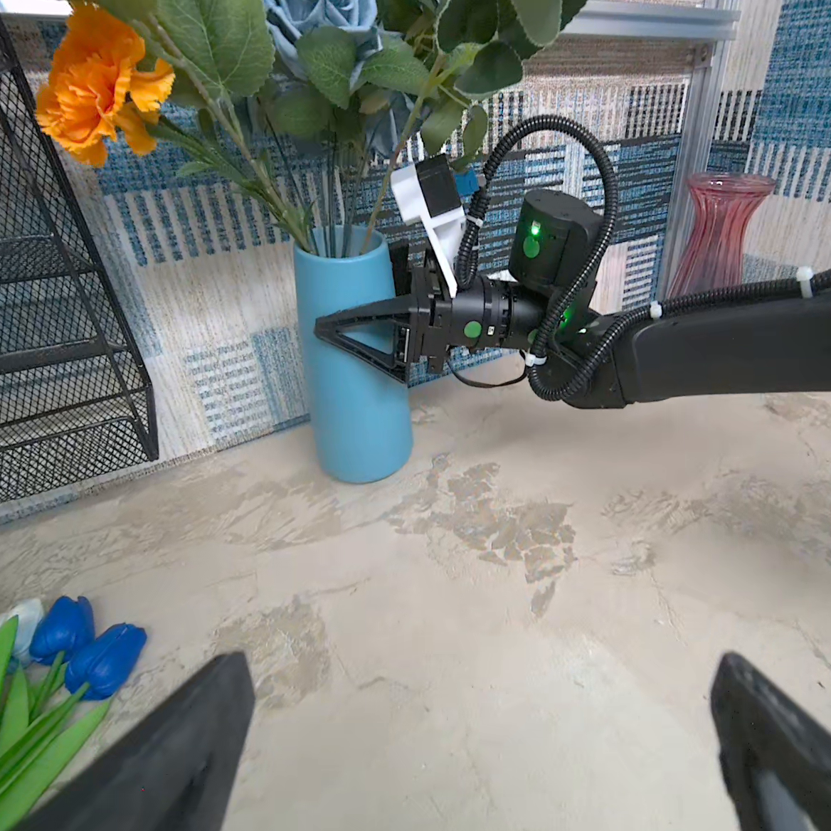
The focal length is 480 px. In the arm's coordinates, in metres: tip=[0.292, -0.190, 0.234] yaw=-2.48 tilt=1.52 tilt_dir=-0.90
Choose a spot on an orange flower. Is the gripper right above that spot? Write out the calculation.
Orange flower: at (98, 82)
Spot straight below the gripper: below the image
Offset right in the image ≈ -0.212 m
Offset up in the image ≈ 0.270 m
Image right, in the arm's axes = (cos(yaw), sin(yaw)) = (cos(-2.48), sin(-2.48)) = (-0.789, -0.614)
Image up, in the arm's axes = (-sin(yaw), cos(yaw)) = (0.614, -0.789)
Move = offset right * image right + offset up * image up = -0.212 * (-0.789, -0.614) + 0.270 * (0.614, -0.789) = (0.333, -0.083) m
Goal = tip + move = (0.292, -0.190) + (0.333, -0.083) = (0.625, -0.273) m
Distance to move = sqrt(0.333^2 + (-0.083)^2) = 0.343 m
Lined up (within 0.02 m)? 0.343 >= 0.02, so no
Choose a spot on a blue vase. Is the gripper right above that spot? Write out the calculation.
Blue vase: at (356, 430)
Spot straight below the gripper: below the image
Offset right in the image ≈ -0.114 m
Offset up in the image ≈ 0.324 m
Image right, in the arm's axes = (cos(yaw), sin(yaw)) = (cos(-2.48), sin(-2.48)) = (-0.789, -0.614)
Image up, in the arm's axes = (-sin(yaw), cos(yaw)) = (0.614, -0.789)
Move = offset right * image right + offset up * image up = -0.114 * (-0.789, -0.614) + 0.324 * (0.614, -0.789) = (0.289, -0.186) m
Goal = tip + move = (0.292, -0.190) + (0.289, -0.186) = (0.581, -0.376) m
Distance to move = sqrt(0.289^2 + (-0.186)^2) = 0.344 m
Lined up (within 0.02 m)? 0.344 >= 0.02, so no
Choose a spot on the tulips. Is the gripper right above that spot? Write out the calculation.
Tulips: at (6, 659)
Spot straight below the gripper: below the image
Offset right in the image ≈ -0.299 m
Offset up in the image ≈ 0.132 m
Image right, in the arm's axes = (cos(yaw), sin(yaw)) = (cos(-2.48), sin(-2.48)) = (-0.789, -0.614)
Image up, in the arm's axes = (-sin(yaw), cos(yaw)) = (0.614, -0.789)
Move = offset right * image right + offset up * image up = -0.299 * (-0.789, -0.614) + 0.132 * (0.614, -0.789) = (0.317, 0.079) m
Goal = tip + move = (0.292, -0.190) + (0.317, 0.079) = (0.609, -0.111) m
Distance to move = sqrt(0.317^2 + 0.079^2) = 0.327 m
Lined up (within 0.02 m)? 0.327 >= 0.02, so no
